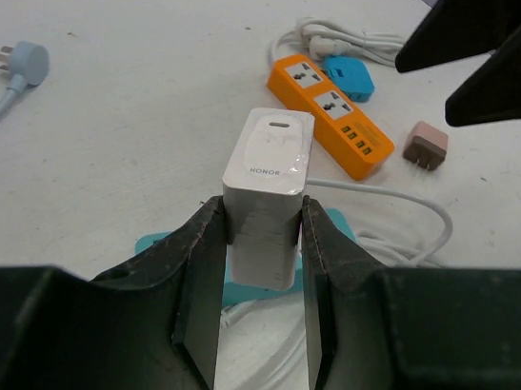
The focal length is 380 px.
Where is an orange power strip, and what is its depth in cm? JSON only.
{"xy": [347, 133], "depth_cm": 38.0}
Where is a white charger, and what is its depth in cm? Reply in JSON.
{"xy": [266, 171], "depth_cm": 13.2}
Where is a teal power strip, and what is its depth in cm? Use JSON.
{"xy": [236, 294], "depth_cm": 26.3}
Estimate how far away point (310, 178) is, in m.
0.348
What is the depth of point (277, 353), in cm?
27.0
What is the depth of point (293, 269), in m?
0.155
